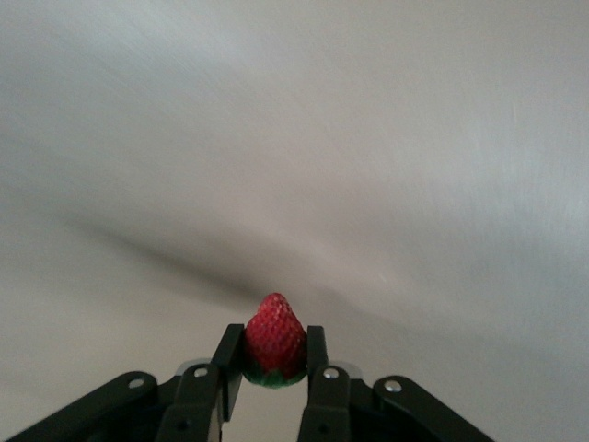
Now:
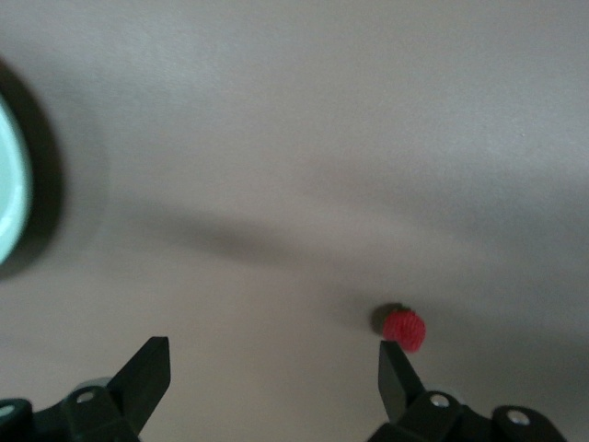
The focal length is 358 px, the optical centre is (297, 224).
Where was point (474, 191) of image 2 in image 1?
[439, 183]
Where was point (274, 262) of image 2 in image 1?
[157, 243]
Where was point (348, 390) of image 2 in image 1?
[242, 429]
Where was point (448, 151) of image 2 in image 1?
[410, 120]
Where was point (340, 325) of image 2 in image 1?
hidden
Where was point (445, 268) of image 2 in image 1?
[388, 285]
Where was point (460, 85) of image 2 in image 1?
[438, 25]
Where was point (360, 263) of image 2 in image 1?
[272, 261]
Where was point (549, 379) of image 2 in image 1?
out of view
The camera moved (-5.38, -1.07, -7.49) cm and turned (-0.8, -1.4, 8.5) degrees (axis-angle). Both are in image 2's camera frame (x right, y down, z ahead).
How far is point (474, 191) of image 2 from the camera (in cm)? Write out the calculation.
Same point in image 1: (439, 183)
Lens distortion: small
Corrected for the turn = (439, 183) rotated by (0.8, 1.4, -8.5) degrees = (441, 156)
Parallax in y = 156 - 191 = -35 px
Pixels from centre = 156 - 224 = -68 px
Depth = (focal length * move down - pixels from centre * move ahead) / parallax = (358 * (-1.07) - (-68) * (-7.49)) / (-35) = (-383.06 - 509.32) / (-35) = -892.38 / (-35) = 25.5 cm
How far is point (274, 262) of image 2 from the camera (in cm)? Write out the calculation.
Same point in image 1: (157, 243)
Lens distortion: small
Corrected for the turn = (157, 243) rotated by (0.8, 1.4, -8.5) degrees = (171, 257)
Parallax in x = 171 - 274 = -103 px
Pixels from centre = 171 - 297 = -126 px
Depth = (focal length * move right - pixels from centre * move ahead) / parallax = (358 * (-5.38) - (-126) * (-7.49)) / (-103) = (-1926.04 - 943.74) / (-103) = -2869.78 / (-103) = 27.9 cm
